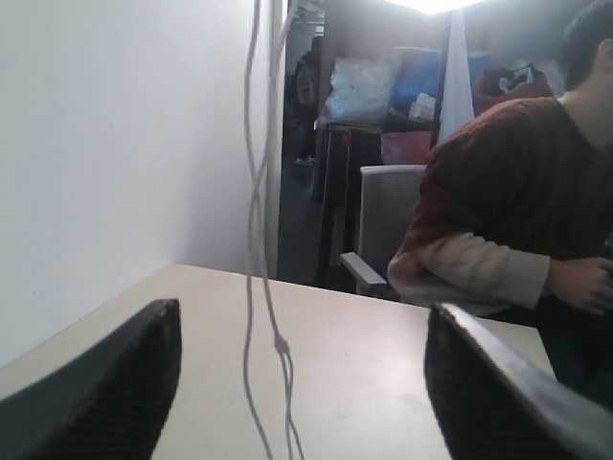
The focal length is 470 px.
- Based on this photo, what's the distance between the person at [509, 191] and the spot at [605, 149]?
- 184 mm.
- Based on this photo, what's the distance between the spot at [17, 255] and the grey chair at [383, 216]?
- 831 mm.
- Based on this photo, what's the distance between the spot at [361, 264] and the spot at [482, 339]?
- 1071 mm.
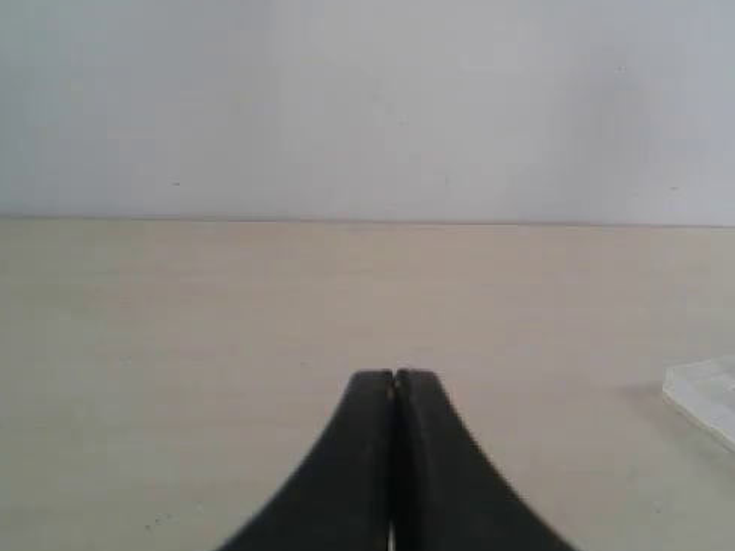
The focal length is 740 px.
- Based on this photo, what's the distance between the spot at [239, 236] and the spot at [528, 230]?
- 285 mm.
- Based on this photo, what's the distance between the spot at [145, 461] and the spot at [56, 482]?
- 43 mm.
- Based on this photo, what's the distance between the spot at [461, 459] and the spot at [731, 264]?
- 697 mm.
